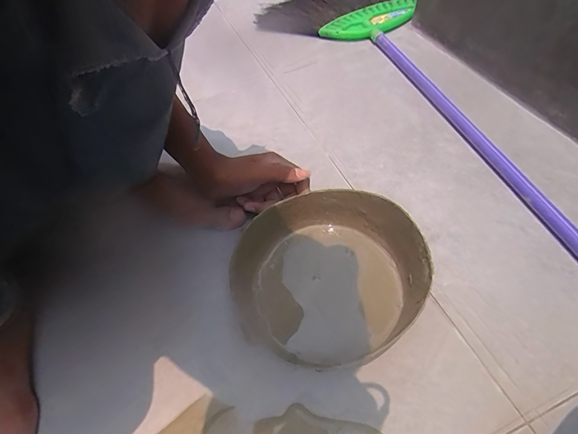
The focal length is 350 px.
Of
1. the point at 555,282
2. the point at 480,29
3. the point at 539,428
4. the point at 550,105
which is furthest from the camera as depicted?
the point at 480,29

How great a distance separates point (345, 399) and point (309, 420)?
37mm

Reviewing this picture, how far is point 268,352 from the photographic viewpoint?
1.171 feet

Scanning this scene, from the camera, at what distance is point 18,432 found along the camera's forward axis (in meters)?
0.318

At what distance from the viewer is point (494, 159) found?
1.522 ft

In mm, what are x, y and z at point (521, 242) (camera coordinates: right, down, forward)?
(266, 30, 407)

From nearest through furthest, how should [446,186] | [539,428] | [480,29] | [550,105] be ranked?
[539,428]
[446,186]
[550,105]
[480,29]

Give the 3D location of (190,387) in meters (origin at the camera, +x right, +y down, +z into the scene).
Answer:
(-0.097, 0.167, 0.345)

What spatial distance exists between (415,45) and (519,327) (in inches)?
20.90

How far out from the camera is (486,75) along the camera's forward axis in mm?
579

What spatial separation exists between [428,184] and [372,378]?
25.5 cm

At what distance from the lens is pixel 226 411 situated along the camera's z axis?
33.1 centimetres

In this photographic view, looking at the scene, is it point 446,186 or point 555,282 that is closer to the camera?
point 555,282

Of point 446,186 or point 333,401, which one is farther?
point 446,186

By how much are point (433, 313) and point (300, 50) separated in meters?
0.541

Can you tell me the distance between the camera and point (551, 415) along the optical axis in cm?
31.1

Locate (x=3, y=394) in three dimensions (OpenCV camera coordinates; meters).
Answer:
(-0.268, 0.166, 0.327)

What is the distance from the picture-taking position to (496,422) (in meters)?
0.310

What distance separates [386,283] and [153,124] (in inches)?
11.16

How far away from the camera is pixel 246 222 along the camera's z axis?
45.6 centimetres

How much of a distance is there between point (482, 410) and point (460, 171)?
0.944ft

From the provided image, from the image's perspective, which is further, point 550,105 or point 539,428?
point 550,105

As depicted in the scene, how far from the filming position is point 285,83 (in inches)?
24.47
